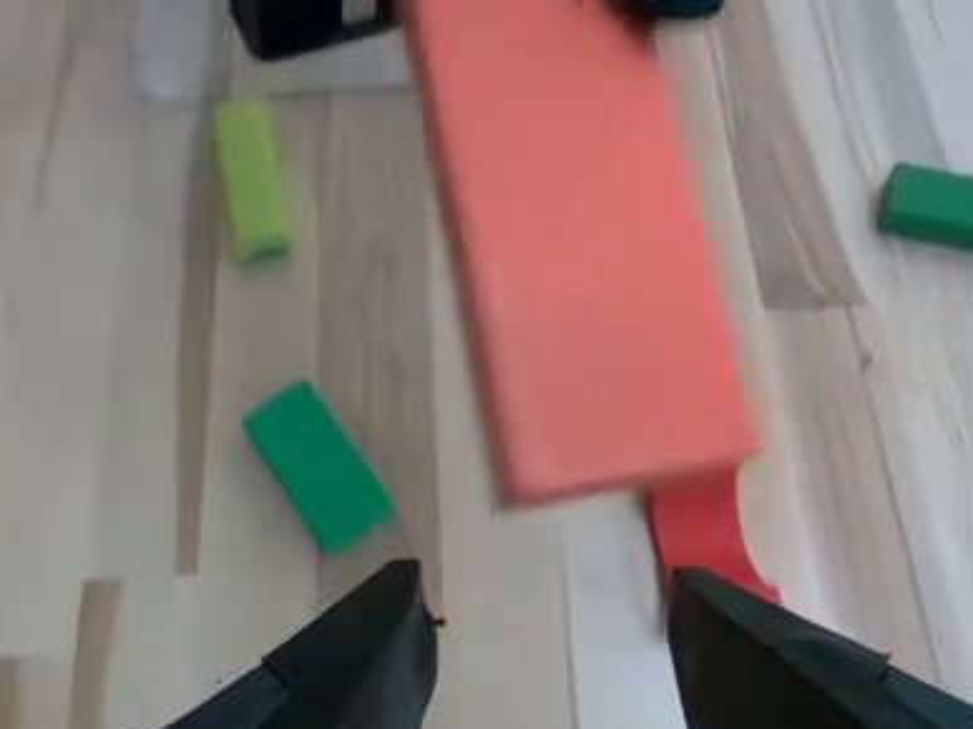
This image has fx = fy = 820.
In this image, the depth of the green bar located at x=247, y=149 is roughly 347 mm.
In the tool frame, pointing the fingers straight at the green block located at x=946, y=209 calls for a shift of 170 mm to the right and 35 mm up.
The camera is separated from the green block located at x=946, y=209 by 312 mm.
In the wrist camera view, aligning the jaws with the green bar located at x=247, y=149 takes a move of 109 mm to the left and 56 mm up.
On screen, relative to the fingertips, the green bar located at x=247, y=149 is higher.
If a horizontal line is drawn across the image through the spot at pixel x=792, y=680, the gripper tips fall above it.
